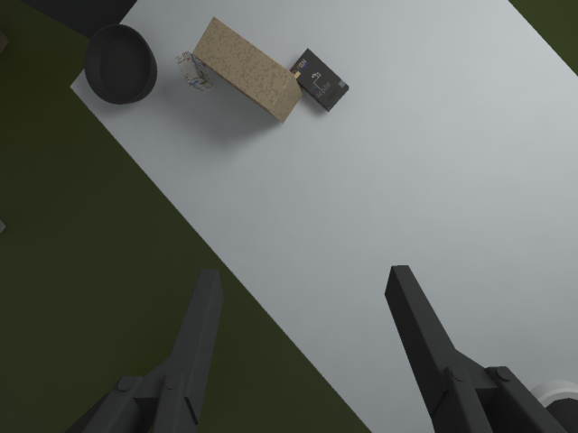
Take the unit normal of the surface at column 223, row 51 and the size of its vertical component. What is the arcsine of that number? 90 deg
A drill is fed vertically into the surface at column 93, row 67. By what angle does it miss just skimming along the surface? 18 deg
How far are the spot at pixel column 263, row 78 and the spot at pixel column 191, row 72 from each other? 12 centimetres
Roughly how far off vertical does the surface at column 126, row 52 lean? 90 deg
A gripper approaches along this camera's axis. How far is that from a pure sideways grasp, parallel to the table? 78 deg
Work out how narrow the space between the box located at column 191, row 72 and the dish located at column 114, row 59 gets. 5 centimetres
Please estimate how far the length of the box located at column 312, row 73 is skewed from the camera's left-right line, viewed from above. 43 deg
